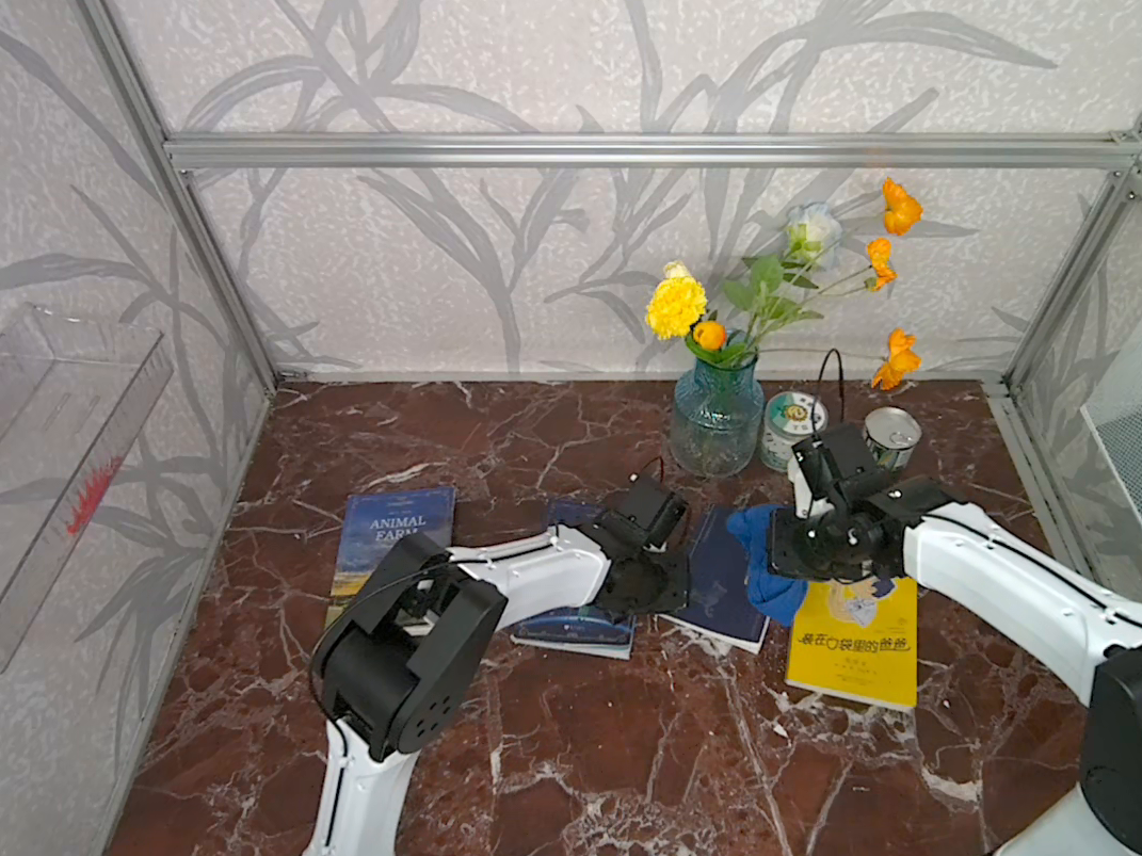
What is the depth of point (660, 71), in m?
0.915
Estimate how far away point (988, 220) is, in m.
1.071
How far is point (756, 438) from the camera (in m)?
1.107
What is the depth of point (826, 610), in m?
0.960
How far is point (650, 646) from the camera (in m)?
0.953
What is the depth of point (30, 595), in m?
0.626
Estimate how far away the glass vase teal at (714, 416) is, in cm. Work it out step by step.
Physical size: about 12.1 cm
Edge pixels: (668, 416), (759, 416)
Apparent size = 759 - 668 = 91 px
Focal length: about 780 px
Distance from the camera = focal length * physical size / apparent size = 780 * 12.1 / 91 = 103.7 cm
